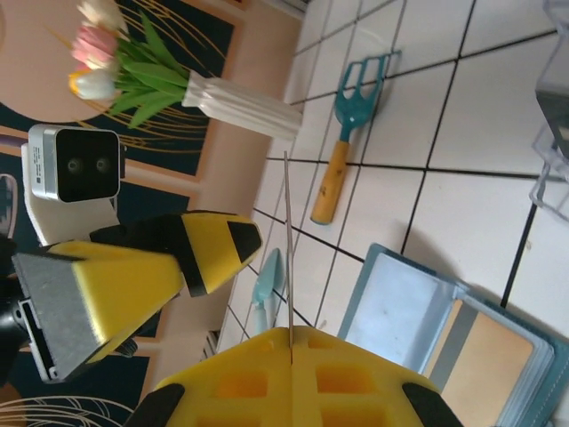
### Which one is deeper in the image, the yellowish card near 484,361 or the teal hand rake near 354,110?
the teal hand rake

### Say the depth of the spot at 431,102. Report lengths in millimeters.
approximately 323 millimeters

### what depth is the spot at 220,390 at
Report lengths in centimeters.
approximately 7.0 centimeters

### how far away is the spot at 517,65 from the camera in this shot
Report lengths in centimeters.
approximately 25.3 centimeters

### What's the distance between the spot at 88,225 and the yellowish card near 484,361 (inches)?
approximately 10.3 inches

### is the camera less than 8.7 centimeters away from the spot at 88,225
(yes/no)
no

